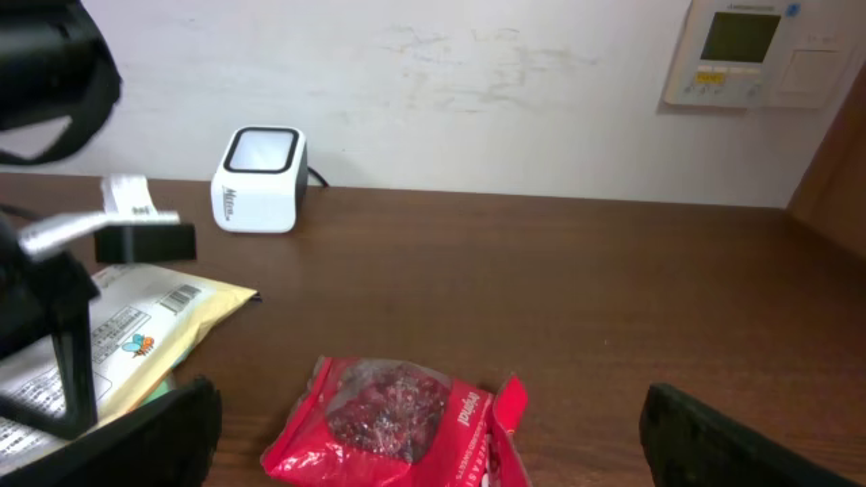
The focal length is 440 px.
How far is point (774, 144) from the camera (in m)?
0.596
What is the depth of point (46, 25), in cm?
19.9
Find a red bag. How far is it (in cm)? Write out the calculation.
Location: (386, 428)
Edge pixels: (288, 422), (486, 422)
Size in the image = 486 − 288 = 198 px
Actual size ≈ 11.1 cm
Depth = focal length × actual size ÷ size in the image = 440 × 11.1 ÷ 198 = 24.7 cm
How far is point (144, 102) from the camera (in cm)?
56.8
